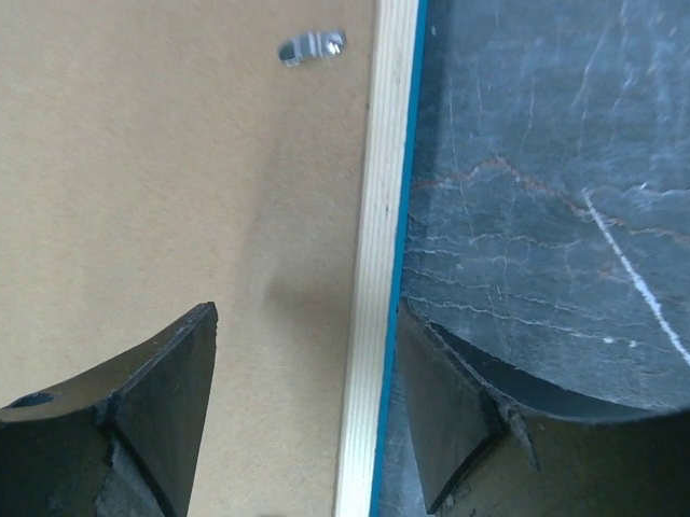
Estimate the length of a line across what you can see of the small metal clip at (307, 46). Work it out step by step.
True span ≈ 2.5 cm
Opposite edges: (278, 54), (345, 38)
Span in the image = √((345 - 278)² + (54 - 38)²) = 69 px
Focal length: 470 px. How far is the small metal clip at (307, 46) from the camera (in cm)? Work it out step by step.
Distance from the camera = focal length × true span / span in the image = 470 × 2.5 / 69 = 17.0 cm
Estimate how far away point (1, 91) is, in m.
0.212
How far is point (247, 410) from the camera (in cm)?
18.7
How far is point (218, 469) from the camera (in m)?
0.196
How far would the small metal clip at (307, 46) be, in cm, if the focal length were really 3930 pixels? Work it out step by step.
Distance from the camera = focal length × true span / span in the image = 3930 × 2.5 / 69 = 142.4 cm
